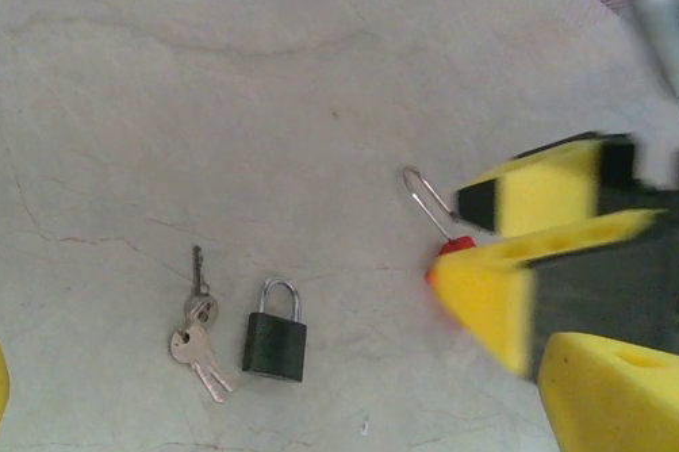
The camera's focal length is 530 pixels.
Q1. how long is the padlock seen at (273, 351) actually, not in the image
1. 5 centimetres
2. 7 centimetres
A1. 1

